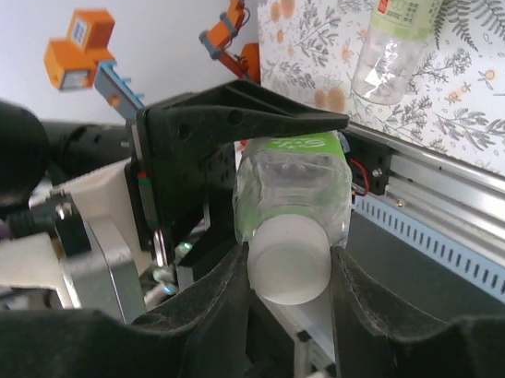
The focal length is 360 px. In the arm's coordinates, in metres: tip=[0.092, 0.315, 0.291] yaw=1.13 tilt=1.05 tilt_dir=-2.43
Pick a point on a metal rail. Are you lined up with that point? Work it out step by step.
Metal rail: at (478, 215)
Where the gripper would land, going straight down: (328, 238)
Gap right in the picture ~ -0.076 m (measured in the arm's xy plane; from this camera angle, the point appears right of the landing spot)
Gap up in the picture ~ -0.107 m (measured in the arm's xy plane; from this camera angle, the point appears above the landing spot)
Picture right, in the arm's axes = (cos(yaw), sin(yaw)) = (cos(1.13), sin(1.13)) = (0.427, 0.904)
Picture up, in the arm's axes = (-sin(yaw), cos(yaw)) = (-0.904, 0.427)
Move = gap right * picture right + gap up * picture up = -0.076 * (0.427, 0.904) + (-0.107) * (-0.904, 0.427) = (0.064, -0.114) m
New position = tip + move = (0.092, 0.315) + (0.064, -0.114) = (0.156, 0.201) m
Length of the move = sqrt(0.064**2 + (-0.114)**2) = 0.131 m
Lined up (within 0.02 m)? 0.131 >= 0.02, so no
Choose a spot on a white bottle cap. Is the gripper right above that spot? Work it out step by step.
White bottle cap: at (290, 259)
Where the gripper would land, going straight down: (328, 238)
Gap right in the picture ~ 0.011 m (measured in the arm's xy plane; from this camera angle, the point appears left of the landing spot)
Gap up in the picture ~ 0.006 m (measured in the arm's xy plane; from this camera angle, the point appears below the landing spot)
Picture right, in the arm's axes = (cos(yaw), sin(yaw)) = (cos(1.13), sin(1.13)) = (0.427, 0.904)
Picture up, in the arm's axes = (-sin(yaw), cos(yaw)) = (-0.904, 0.427)
Move = gap right * picture right + gap up * picture up = 0.011 * (0.427, 0.904) + 0.006 * (-0.904, 0.427) = (-0.001, 0.013) m
New position = tip + move = (0.092, 0.315) + (-0.001, 0.013) = (0.091, 0.328) m
Length of the move = sqrt((-0.001)**2 + 0.013**2) = 0.013 m
Lined up (within 0.02 m)? 0.013 < 0.02, so yes
